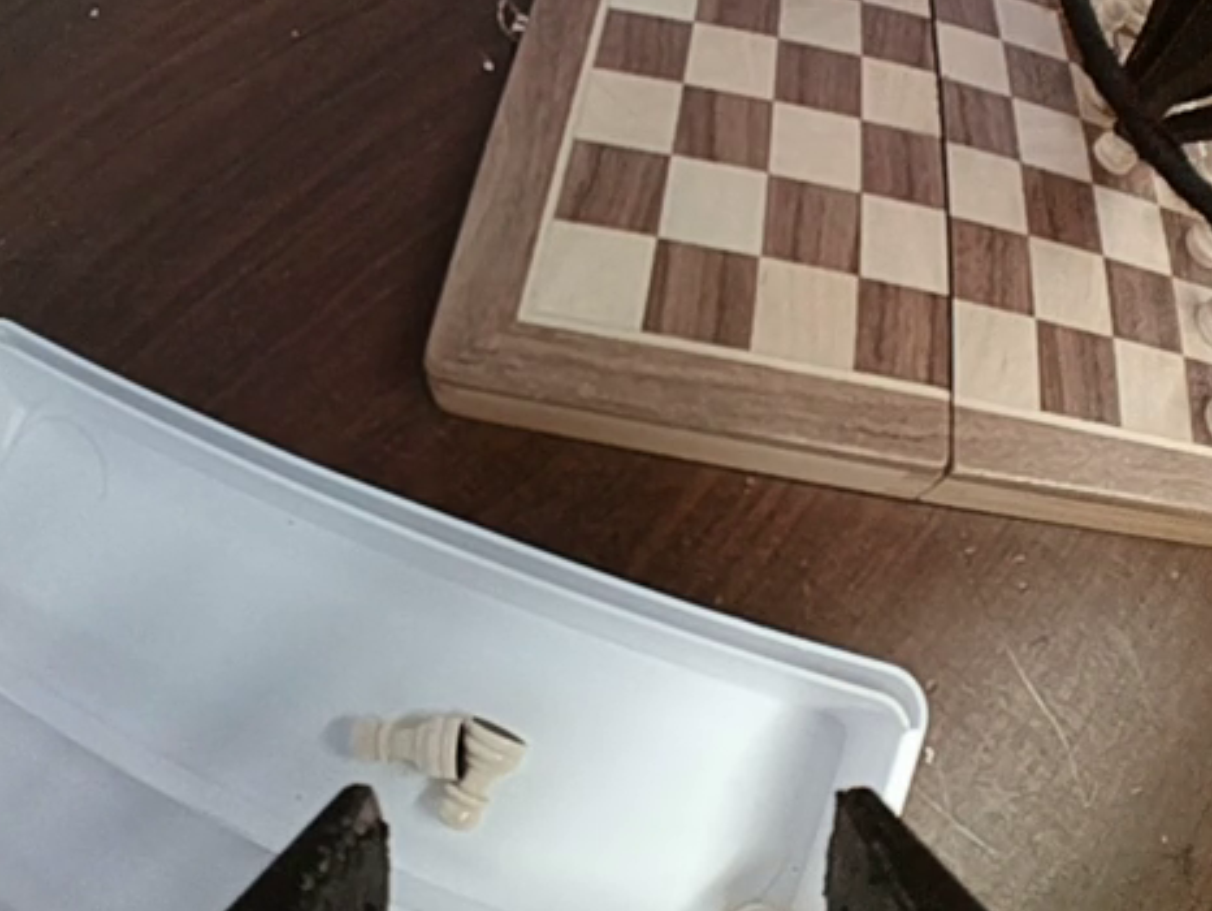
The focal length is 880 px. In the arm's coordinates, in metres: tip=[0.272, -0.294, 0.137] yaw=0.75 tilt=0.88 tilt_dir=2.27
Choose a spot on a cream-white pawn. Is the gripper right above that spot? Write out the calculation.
Cream-white pawn: at (492, 750)
Spot straight below the gripper: (579, 804)
Gap right in the picture ≈ -0.021 m
Gap up in the picture ≈ 0.013 m
Picture right, in the arm's axes = (cos(yaw), sin(yaw)) = (cos(0.75), sin(0.75)) = (0.732, 0.682)
Picture up, in the arm's axes = (-sin(yaw), cos(yaw)) = (-0.682, 0.732)
Move = gap right × picture right + gap up × picture up = -0.021 × (0.732, 0.682) + 0.013 × (-0.682, 0.732) = (-0.024, -0.005) m
Goal = tip + move = (0.272, -0.294) + (-0.024, -0.005) = (0.248, -0.299) m
Length of the move = √((-0.024)² + (-0.005)²) = 0.025 m
Lined up (within 0.02 m)? 0.025 ≥ 0.02, so no
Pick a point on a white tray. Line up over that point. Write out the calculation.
White tray: at (113, 628)
Spot straight below the gripper: (579, 804)
Gap right in the picture ≈ -0.131 m
Gap up in the picture ≈ 0.036 m
Picture right, in the arm's axes = (cos(yaw), sin(yaw)) = (cos(0.75), sin(0.75)) = (0.732, 0.682)
Picture up, in the arm's axes = (-sin(yaw), cos(yaw)) = (-0.682, 0.732)
Move = gap right × picture right + gap up × picture up = -0.131 × (0.732, 0.682) + 0.036 × (-0.682, 0.732) = (-0.120, -0.063) m
Goal = tip + move = (0.272, -0.294) + (-0.120, -0.063) = (0.152, -0.357) m
Length of the move = √((-0.120)² + (-0.063)²) = 0.136 m
Lined up already (within 0.02 m)? 0.136 ≥ 0.02, so no
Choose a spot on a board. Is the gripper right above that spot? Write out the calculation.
Board: at (799, 225)
Spot straight below the gripper: (579, 804)
Gap right in the picture ≈ 0.061 m
Gap up in the picture ≈ 0.158 m
Picture right, in the arm's axes = (cos(yaw), sin(yaw)) = (cos(0.75), sin(0.75)) = (0.732, 0.682)
Picture up, in the arm's axes = (-sin(yaw), cos(yaw)) = (-0.682, 0.732)
Move = gap right × picture right + gap up × picture up = 0.061 × (0.732, 0.682) + 0.158 × (-0.682, 0.732) = (-0.063, 0.157) m
Goal = tip + move = (0.272, -0.294) + (-0.063, 0.157) = (0.209, -0.137) m
Length of the move = √((-0.063)² + 0.157²) = 0.169 m
Lined up (within 0.02 m)? 0.169 ≥ 0.02, so no
